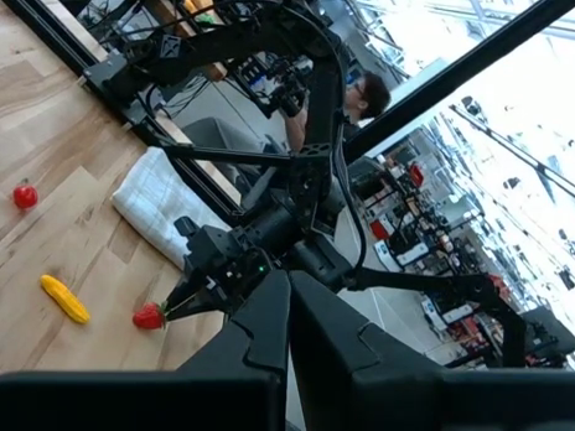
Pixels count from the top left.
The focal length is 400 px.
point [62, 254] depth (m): 0.444
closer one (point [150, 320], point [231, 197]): point [150, 320]
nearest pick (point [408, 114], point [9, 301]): point [9, 301]
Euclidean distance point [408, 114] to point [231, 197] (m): 0.407
